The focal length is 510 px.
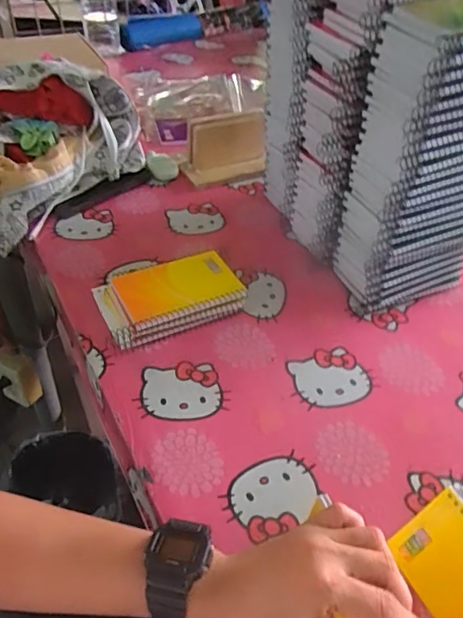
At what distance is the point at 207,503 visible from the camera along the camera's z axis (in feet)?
1.383

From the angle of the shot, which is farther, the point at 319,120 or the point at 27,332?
the point at 27,332

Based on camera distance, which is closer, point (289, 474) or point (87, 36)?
point (289, 474)

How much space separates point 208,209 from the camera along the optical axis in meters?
0.759

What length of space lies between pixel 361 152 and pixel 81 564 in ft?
1.527

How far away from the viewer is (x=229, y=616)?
291 mm

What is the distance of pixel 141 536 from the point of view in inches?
13.04

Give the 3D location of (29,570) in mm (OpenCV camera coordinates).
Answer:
(-130, 168, 311)

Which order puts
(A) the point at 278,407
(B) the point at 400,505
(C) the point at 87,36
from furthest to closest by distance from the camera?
(C) the point at 87,36
(A) the point at 278,407
(B) the point at 400,505

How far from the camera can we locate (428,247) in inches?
22.72

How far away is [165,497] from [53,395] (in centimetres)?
85.9

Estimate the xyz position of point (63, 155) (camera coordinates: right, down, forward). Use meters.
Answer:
(-0.232, -0.209, 0.714)

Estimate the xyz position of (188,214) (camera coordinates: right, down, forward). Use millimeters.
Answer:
(-62, -132, 735)

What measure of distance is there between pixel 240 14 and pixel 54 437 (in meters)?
1.143

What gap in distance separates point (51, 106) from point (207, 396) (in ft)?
1.630

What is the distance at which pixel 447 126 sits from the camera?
475 millimetres

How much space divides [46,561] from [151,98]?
90.3cm

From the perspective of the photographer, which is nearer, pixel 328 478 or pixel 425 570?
pixel 425 570

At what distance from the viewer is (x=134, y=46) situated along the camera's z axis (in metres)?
1.288

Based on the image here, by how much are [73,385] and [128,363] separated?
78.5 centimetres

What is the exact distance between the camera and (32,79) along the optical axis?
27.97 inches

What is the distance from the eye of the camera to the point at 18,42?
1014 millimetres

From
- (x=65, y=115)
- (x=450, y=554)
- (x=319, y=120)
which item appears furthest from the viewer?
(x=65, y=115)
